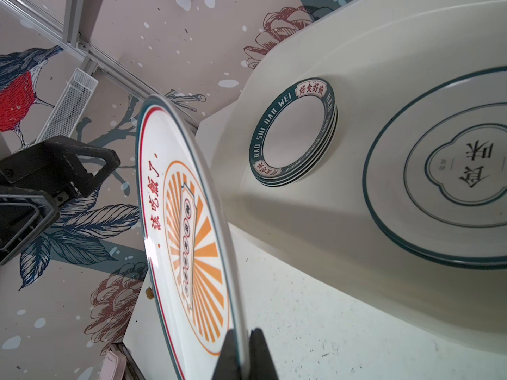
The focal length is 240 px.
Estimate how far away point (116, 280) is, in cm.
74.1
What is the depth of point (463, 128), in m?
0.244
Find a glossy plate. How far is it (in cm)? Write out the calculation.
Pixel: (474, 189)
Opposite edges: (473, 73), (473, 267)
Span in pixels = 267 - 73 = 194 px
Real span ≈ 18.2 cm
Depth = focal length · real span / span in pixels = 240 · 18.2 / 194 = 22.5 cm
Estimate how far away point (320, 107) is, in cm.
38.1
